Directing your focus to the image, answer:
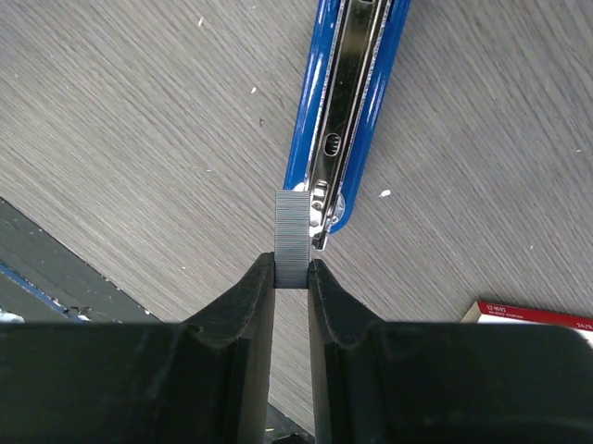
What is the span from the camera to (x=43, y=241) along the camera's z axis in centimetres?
24.1

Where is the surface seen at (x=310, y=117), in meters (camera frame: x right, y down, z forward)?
(0.005, -0.043, 0.152)

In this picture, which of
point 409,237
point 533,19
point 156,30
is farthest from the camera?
point 409,237

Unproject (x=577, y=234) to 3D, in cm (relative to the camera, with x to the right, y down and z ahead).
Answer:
(13.9, 0.6, 17.8)

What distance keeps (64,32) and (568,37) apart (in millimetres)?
210

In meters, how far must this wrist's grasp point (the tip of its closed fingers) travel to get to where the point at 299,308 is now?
0.096

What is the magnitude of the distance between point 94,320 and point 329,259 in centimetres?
19.8

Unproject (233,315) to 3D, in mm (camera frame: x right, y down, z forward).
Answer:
(-15, 22, 85)

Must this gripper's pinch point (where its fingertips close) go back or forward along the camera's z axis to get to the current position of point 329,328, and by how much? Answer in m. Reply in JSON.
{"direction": "back", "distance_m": 0.074}

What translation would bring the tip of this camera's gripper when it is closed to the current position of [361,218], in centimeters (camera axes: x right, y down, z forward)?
(3.7, -1.9, 4.3)

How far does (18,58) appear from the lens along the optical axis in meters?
0.173

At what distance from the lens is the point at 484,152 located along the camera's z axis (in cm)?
16.3

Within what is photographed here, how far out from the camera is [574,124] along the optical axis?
15.1 centimetres

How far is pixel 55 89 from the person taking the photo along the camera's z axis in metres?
0.179

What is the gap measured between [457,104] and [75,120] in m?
0.186

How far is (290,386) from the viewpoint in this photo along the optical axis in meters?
0.289

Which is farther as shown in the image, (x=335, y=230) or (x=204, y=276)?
(x=204, y=276)

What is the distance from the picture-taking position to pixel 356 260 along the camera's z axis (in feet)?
0.684

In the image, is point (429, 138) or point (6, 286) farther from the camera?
point (6, 286)

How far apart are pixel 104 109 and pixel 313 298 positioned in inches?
5.96

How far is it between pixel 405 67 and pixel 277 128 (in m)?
0.062

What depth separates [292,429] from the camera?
32.9 cm

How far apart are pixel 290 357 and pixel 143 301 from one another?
115 millimetres

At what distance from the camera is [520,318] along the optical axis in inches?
7.80

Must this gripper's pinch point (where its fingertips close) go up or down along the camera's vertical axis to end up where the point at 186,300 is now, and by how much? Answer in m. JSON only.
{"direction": "down", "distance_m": 0.037}

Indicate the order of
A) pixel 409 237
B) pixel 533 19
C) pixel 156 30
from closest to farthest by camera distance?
pixel 533 19 < pixel 156 30 < pixel 409 237

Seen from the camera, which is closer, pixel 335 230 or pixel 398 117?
pixel 398 117
